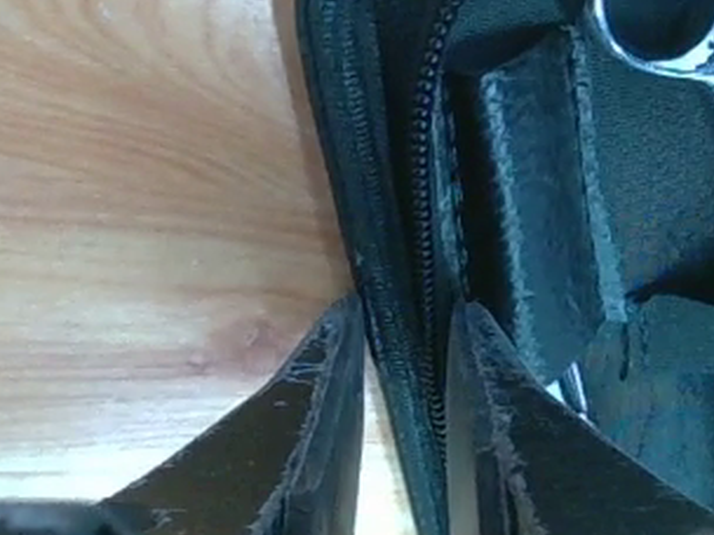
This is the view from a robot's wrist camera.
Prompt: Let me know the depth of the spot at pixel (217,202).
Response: I'd say 5.3 in.

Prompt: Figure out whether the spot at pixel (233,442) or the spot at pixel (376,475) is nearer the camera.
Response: the spot at pixel (233,442)

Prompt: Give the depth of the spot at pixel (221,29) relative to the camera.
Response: 4.9 in from the camera.

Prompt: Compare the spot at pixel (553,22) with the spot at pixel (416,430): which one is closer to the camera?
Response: Looks like the spot at pixel (553,22).

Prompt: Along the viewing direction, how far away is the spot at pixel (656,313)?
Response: 6.4 in, roughly.

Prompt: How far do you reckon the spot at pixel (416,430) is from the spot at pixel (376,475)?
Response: My estimate is 0.6 in.

